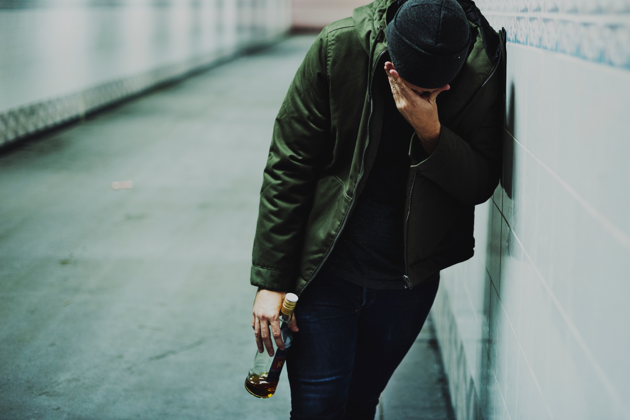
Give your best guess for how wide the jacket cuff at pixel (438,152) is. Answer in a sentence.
The jacket cuff at pixel (438,152) measures 0.11 m across.
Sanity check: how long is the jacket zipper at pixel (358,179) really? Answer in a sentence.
The overall length of the jacket zipper at pixel (358,179) works out to 0.67 m.
